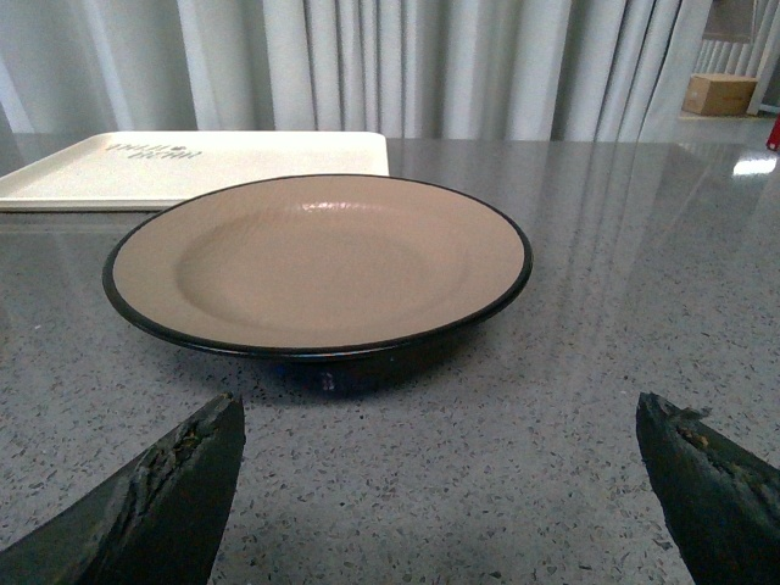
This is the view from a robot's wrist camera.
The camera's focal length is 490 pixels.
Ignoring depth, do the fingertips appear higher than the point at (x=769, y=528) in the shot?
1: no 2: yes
2: yes
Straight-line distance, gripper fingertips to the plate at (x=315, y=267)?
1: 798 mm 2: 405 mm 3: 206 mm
3: 206 mm
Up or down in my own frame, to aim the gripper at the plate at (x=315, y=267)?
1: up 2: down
2: down
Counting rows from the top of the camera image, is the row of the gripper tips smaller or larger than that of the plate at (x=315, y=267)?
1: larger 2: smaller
1: larger
